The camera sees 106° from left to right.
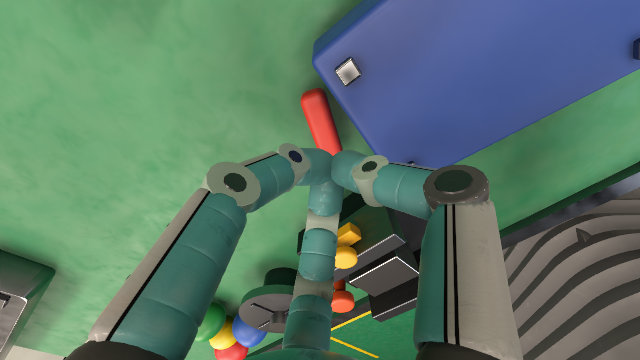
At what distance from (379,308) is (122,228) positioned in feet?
1.273

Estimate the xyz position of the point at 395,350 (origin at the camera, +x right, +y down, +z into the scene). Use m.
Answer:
(0.828, 1.869, 2.678)

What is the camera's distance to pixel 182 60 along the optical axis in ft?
0.756

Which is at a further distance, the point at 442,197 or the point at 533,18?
the point at 533,18

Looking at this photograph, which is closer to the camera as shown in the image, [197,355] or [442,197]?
[442,197]

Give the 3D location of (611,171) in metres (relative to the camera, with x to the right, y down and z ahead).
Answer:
(0.371, -0.011, 0.311)

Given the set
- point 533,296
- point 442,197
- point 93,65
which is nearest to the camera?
point 442,197

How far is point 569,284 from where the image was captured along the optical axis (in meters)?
0.404

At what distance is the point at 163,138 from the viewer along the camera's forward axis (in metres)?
0.278

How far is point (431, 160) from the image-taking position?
0.205 m

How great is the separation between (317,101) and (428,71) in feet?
0.326

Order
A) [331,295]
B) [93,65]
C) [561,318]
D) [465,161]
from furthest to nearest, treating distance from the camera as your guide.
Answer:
[561,318], [465,161], [93,65], [331,295]

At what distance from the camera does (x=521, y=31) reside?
15.0cm

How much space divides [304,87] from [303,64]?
21 millimetres

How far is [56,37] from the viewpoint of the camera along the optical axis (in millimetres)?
218

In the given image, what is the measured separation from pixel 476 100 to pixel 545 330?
52.7 centimetres

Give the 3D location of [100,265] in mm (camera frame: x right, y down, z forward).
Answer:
(-374, 146, 416)

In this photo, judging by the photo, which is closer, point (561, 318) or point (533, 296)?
point (561, 318)

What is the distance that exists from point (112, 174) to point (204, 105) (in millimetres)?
164

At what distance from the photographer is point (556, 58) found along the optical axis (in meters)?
0.160

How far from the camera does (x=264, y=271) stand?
0.431 meters

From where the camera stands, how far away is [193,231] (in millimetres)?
60

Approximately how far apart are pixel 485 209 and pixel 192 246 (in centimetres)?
7.6
